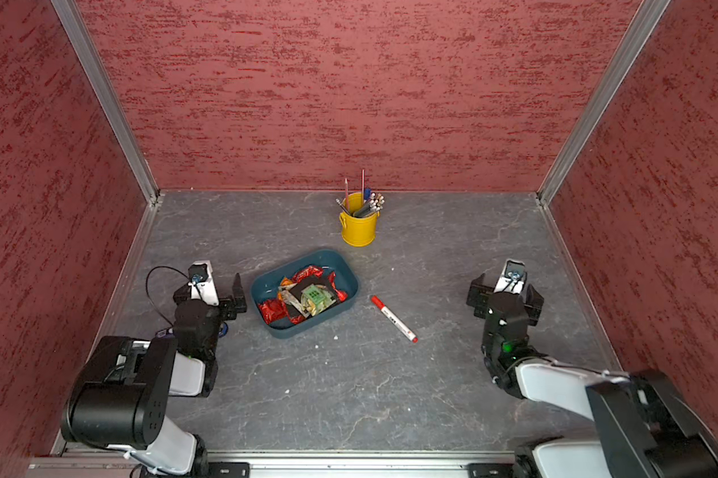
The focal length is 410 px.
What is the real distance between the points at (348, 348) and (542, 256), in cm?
58.9
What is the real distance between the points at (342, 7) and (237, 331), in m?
0.74
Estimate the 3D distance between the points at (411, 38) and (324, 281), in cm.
58.3
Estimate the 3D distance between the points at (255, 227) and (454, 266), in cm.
55.0
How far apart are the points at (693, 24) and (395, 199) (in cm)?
73.0
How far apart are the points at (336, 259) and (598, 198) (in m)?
0.68
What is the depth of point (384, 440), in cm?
80.9
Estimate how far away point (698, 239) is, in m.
0.76
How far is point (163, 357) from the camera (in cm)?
50.4
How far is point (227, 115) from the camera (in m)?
1.07
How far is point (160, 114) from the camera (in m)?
1.07
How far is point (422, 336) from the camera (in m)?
0.95
